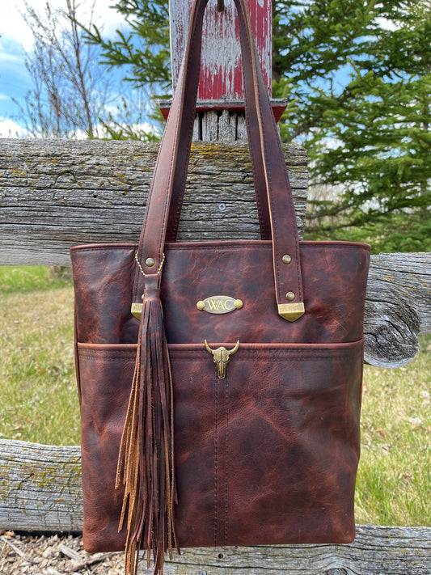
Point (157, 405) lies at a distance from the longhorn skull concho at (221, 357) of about 10 cm.
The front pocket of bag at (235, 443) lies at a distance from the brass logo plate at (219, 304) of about 17 cm.
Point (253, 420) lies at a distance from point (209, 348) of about 10 cm.
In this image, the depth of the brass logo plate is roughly 61 cm.
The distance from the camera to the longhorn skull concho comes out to 60 cm.
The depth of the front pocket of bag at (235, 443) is 61 cm.
